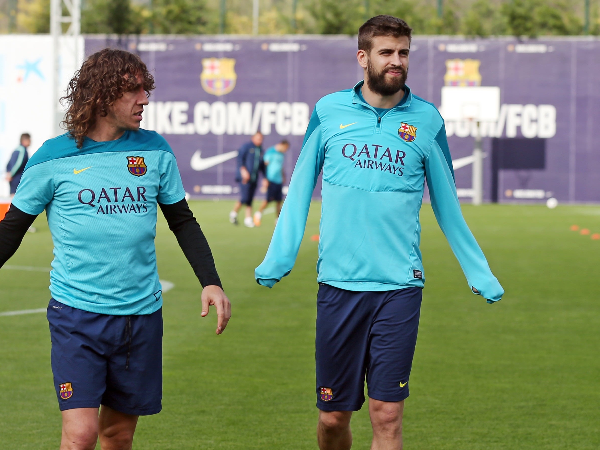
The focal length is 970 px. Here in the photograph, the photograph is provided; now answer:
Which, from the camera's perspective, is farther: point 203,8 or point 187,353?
point 203,8

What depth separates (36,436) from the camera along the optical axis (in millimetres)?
5274

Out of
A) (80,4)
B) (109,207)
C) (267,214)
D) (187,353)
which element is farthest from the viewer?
(80,4)

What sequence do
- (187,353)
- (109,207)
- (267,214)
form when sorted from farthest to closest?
(267,214)
(187,353)
(109,207)

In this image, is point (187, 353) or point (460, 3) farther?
point (460, 3)

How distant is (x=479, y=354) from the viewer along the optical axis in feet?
24.9

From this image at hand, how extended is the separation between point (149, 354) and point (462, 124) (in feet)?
91.6

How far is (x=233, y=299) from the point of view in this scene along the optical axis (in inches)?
407

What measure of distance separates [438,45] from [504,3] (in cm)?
255

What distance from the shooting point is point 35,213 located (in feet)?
12.1

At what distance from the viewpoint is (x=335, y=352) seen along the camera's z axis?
13.8 feet

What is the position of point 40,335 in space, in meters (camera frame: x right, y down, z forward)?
(-2.20, 0.94, 8.13)

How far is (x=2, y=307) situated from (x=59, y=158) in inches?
251

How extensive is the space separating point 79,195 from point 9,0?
3871 centimetres

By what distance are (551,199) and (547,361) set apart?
2417 centimetres

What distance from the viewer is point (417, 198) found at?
4.20m

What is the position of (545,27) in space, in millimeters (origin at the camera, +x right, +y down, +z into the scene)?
(8056, -6501, 32018)

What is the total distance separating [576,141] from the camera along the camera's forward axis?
30.9 meters

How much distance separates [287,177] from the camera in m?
32.3

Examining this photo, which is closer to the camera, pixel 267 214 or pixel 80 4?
pixel 267 214

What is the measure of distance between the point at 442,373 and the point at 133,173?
384 cm

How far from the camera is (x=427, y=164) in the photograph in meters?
4.21

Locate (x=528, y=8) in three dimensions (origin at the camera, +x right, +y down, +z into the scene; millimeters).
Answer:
(7380, -6998, 31481)
